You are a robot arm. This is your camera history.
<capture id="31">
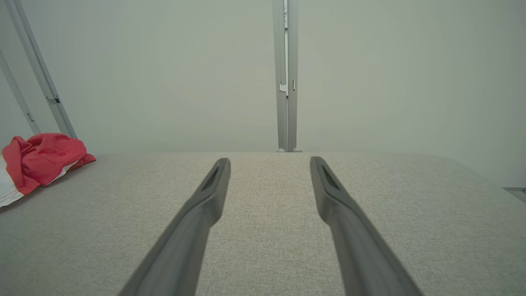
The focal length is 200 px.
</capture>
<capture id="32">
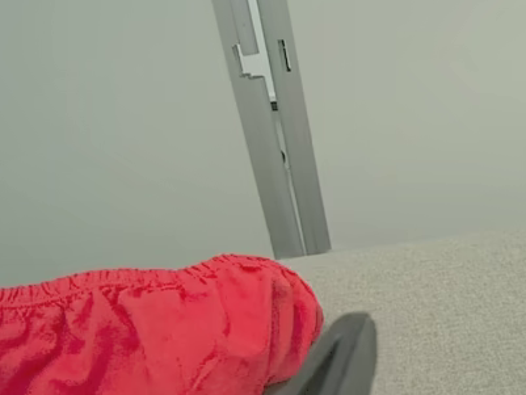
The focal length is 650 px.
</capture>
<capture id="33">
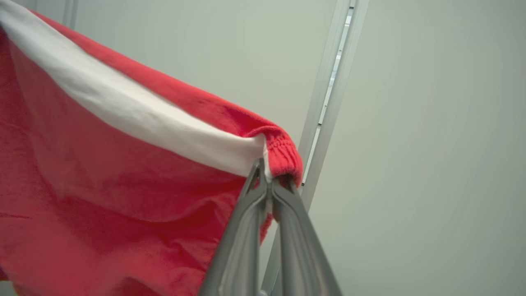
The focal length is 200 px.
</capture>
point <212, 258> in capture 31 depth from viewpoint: 24.3cm
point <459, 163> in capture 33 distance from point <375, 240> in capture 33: 29.1cm
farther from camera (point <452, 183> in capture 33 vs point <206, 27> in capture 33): Point <206, 27> in capture 33
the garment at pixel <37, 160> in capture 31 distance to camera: 40.4cm
